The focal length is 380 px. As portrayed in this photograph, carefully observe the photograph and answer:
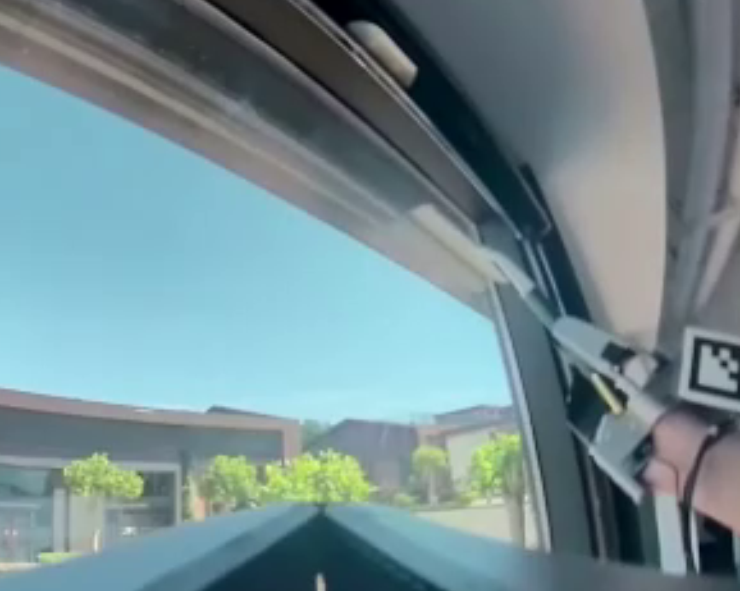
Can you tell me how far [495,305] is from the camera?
57.7 centimetres

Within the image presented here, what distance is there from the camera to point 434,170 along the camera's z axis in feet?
1.690

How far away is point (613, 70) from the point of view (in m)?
0.478

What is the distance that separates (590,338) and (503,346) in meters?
0.214

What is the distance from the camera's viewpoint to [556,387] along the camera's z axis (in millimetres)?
494

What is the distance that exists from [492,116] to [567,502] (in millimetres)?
535

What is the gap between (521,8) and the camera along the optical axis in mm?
397

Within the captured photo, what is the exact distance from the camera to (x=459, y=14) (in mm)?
399

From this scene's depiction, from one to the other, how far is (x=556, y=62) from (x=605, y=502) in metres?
0.564

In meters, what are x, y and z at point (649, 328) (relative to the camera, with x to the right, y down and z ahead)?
(1.344, 0.139, 1.704)

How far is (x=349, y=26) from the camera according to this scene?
0.873 ft

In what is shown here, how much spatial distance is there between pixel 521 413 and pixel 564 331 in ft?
0.642

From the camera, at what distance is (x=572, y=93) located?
0.514 m

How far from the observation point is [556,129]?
579mm

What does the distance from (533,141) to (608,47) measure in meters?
0.185

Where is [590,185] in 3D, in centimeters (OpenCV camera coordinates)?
(42.9, -21.5, 71.4)

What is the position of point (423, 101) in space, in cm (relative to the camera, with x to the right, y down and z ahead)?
(5.2, -17.9, 34.4)
